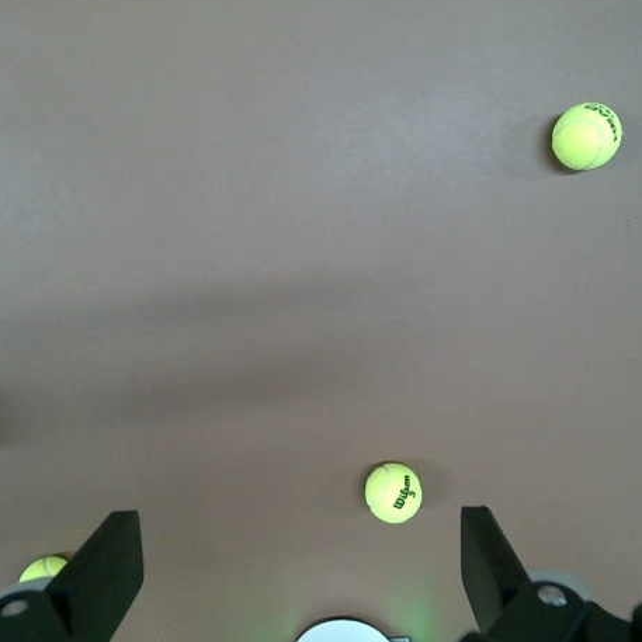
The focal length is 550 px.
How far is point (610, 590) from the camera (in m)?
0.723
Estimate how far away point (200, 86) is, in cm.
58.8
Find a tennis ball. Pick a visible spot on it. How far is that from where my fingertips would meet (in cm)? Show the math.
Where the fingertips would meet: pixel (302, 516), depth ≈ 16.4 cm
Tennis ball: pixel (589, 127), depth ≈ 54.3 cm
Forward = object depth − fingertip depth = 54.3 − 16.4 = 37.9 cm
Right of the fingertips ≈ 26.4 cm
Down from the fingertips ≈ -25.2 cm
Straight-line distance = √(forward² + right² + down²) = √(37.9² + 26.4² + (-25.2)²) = 52.6 cm
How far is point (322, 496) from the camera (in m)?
0.698
